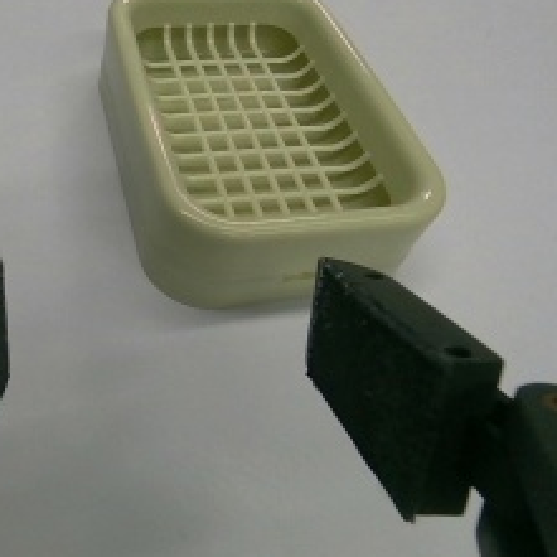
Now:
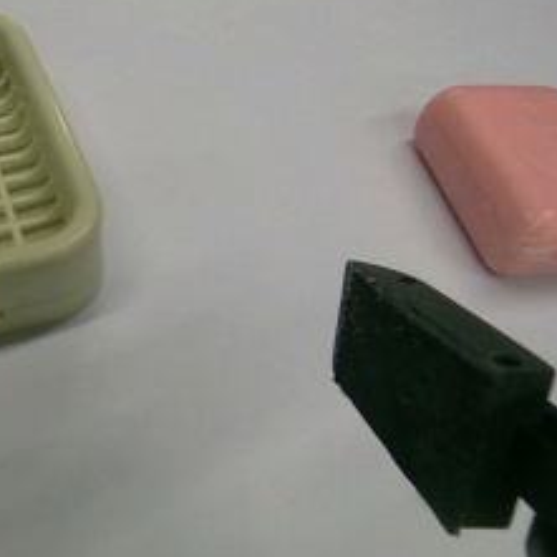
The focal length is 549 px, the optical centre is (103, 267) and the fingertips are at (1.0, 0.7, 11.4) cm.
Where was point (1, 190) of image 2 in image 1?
[311, 157]
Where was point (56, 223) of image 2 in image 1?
[369, 195]
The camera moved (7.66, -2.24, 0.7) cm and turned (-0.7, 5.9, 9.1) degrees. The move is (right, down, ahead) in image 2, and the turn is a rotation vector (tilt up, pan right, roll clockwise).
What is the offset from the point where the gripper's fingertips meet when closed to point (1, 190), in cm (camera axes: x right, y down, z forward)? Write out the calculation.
In image 1: (311, 157)
Lens distortion: small
Corrected for the turn = (311, 157) rotated by (0.7, -5.9, -9.1) degrees = (230, 127)
Shift in x = 230 - 1 = 229 px
Pixels from centre = 230 - 103 = 127 px
Depth = (focal length × move right - pixels from centre × move ahead) / shift = (549 × 7.66 - 127 × 0.7) / 229 = (4205.34 - 88.9) / 229 = 4116.44 / 229 = 18.0 cm
Right of the camera = (x - centre x) × depth / focal length = (1 - 103) × 18.0 / 549 = -3.3 cm
Down from the camera = (y - centre y) × depth / focal length = (190 - 267) × 18.0 / 549 = -2.5 cm
From the fingertips = (right, down, depth) - fingertips = (-3.3, -2.5, 18.0) - (1.0, 0.7, 11.4) = (-4.3, -3.2, 6.6) cm
Between the fingers? no
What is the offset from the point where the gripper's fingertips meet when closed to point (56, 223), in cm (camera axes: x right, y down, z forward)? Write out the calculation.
In image 1: (369, 195)
Lens distortion: small
Corrected for the turn = (369, 195) rotated by (0.7, -5.9, -9.1) degrees = (289, 156)
Shift in x = 289 - 56 = 233 px
Pixels from centre = 289 - 103 = 186 px
Depth = (focal length × move right - pixels from centre × move ahead) / shift = (549 × 7.66 - 186 × 0.7) / 233 = (4205.34 - 130.2) / 233 = 4075.14 / 233 = 17.5 cm
Right of the camera = (x - centre x) × depth / focal length = (56 - 103) × 17.5 / 549 = -1.5 cm
Down from the camera = (y - centre y) × depth / focal length = (223 - 267) × 17.5 / 549 = -1.4 cm
From the fingertips = (right, down, depth) - fingertips = (-1.5, -1.4, 17.5) - (1.0, 0.7, 11.4) = (-2.5, -2.1, 6.1) cm
Between the fingers? no
